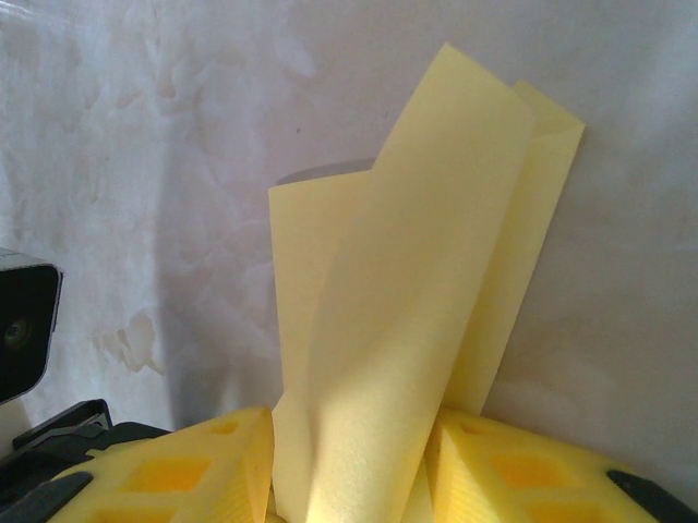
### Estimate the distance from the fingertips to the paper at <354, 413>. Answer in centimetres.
~0.4 centimetres

